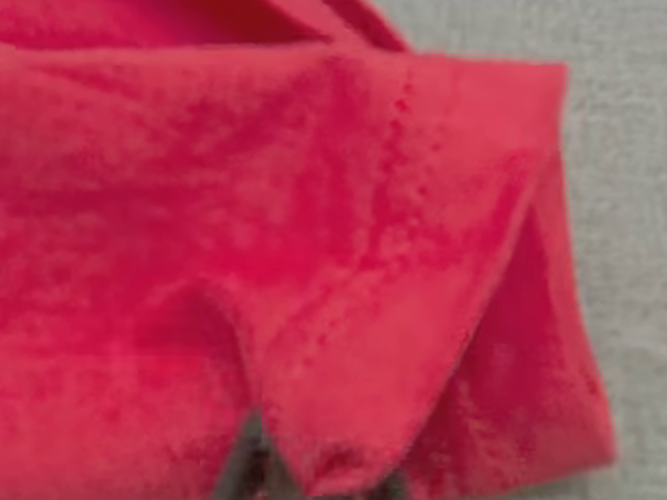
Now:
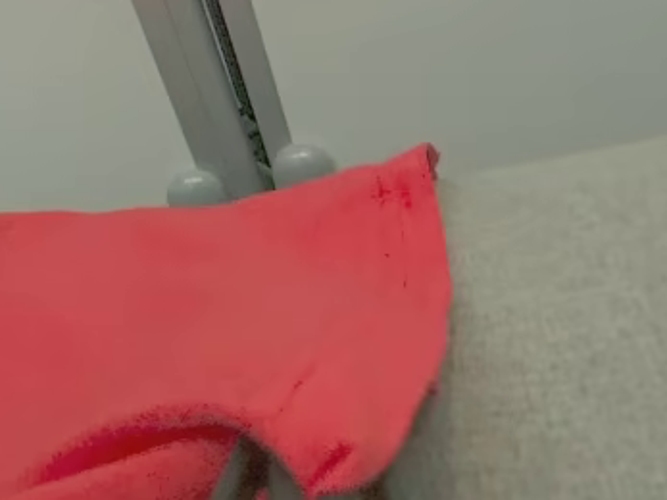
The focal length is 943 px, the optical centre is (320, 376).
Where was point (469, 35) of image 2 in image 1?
out of view
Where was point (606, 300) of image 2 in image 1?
out of view
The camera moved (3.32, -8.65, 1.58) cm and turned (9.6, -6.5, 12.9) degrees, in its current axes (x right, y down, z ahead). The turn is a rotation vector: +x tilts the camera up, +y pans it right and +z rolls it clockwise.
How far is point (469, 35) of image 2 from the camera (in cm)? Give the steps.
Match in image 1: out of view, so can't triangulate
Depth by eye ≈ 54.5 cm
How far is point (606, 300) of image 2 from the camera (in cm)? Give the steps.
Match in image 1: out of view, so can't triangulate
Depth by eye ≈ 22.2 cm
